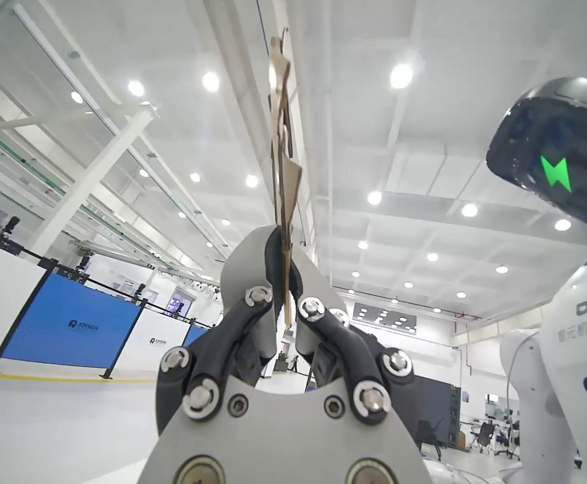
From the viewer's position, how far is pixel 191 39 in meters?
4.87

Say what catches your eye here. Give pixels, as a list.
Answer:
- blank [282, 182]

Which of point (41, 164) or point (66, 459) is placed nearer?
point (66, 459)

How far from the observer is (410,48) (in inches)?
222.15

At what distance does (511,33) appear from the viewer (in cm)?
466.8

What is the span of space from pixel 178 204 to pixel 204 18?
12.781 feet

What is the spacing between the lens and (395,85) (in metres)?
6.43

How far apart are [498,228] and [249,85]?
9.31 meters

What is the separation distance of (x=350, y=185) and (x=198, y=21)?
698.2cm

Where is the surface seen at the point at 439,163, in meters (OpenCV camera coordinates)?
(4.841, -2.592, 7.572)

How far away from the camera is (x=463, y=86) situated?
587.9 centimetres

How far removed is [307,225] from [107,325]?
7236 mm

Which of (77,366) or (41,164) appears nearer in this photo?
(77,366)

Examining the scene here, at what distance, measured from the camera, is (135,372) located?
10.715 feet

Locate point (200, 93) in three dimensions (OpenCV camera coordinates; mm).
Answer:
(-2456, -3943, 5899)

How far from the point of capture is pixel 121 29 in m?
4.80

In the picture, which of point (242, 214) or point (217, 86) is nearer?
point (217, 86)

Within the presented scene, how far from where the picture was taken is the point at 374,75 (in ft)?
20.90
